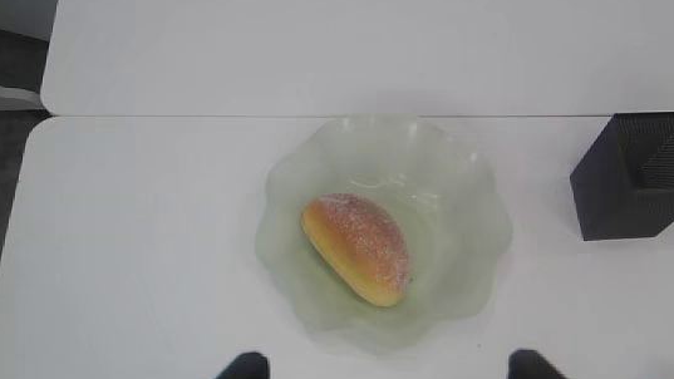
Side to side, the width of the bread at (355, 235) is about 6.5 centimetres.
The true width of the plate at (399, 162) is 20.6 centimetres.
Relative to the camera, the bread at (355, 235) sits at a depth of 51.0 centimetres.
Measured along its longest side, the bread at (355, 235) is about 10.8 centimetres.
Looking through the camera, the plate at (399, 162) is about 58.9 centimetres away.
